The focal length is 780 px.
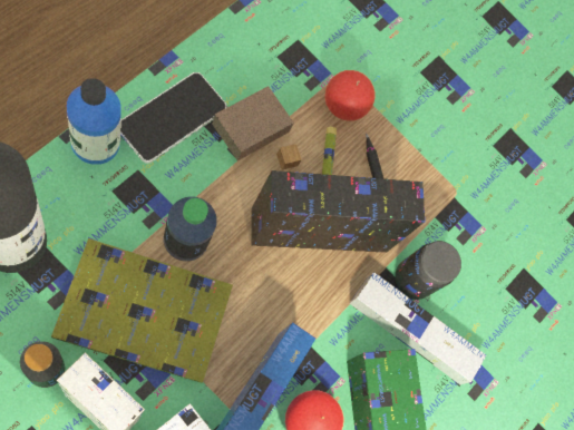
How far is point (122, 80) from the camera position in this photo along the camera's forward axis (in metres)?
2.124

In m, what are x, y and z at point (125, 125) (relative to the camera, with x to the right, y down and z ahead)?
(-0.228, -0.127, 1.125)

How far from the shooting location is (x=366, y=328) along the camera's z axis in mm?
1115

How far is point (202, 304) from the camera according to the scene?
106.3cm

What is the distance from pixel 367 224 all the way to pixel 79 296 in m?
0.389

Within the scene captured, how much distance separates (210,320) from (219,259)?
9.1 centimetres

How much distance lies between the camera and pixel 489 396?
3.685 feet

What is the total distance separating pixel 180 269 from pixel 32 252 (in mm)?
192

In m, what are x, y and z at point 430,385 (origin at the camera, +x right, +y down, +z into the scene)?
(0.206, 0.245, 1.109)

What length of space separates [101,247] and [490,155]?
2.037 ft

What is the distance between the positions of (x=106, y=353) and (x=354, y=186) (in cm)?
39.0

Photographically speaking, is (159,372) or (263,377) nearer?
(263,377)

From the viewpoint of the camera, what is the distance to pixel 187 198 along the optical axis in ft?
3.327

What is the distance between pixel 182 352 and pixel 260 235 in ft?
0.618

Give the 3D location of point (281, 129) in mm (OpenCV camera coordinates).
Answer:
(-8, -123, 1145)

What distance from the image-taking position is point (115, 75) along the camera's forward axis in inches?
83.64

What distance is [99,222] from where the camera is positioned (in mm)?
1082

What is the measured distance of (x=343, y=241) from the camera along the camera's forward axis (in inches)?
43.26

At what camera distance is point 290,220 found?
1.006 m
